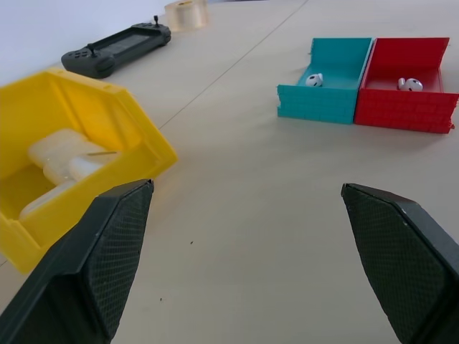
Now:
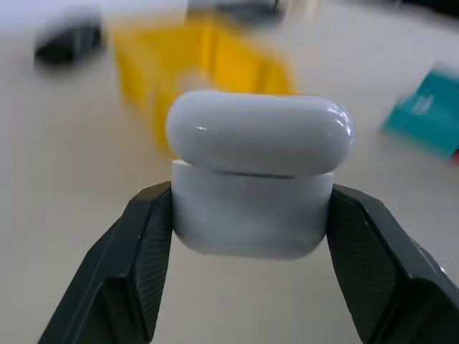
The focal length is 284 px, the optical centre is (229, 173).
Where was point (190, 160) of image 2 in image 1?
moved
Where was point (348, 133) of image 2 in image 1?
moved
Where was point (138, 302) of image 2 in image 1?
on the gripper
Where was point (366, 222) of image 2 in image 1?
on the gripper
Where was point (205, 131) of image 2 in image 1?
moved
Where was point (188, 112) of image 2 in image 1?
moved
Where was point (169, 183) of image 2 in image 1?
on the gripper
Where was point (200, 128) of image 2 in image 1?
moved
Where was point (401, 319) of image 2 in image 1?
on the gripper
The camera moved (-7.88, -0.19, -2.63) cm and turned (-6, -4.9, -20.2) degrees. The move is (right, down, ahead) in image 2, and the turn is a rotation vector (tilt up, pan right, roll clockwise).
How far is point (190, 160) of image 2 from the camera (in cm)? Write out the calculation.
Same point in image 1: it moved, so can't triangulate
Depth ≈ 7.9 cm
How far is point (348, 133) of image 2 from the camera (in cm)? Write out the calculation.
Same point in image 1: it moved, so can't triangulate
Depth ≈ 7.5 cm
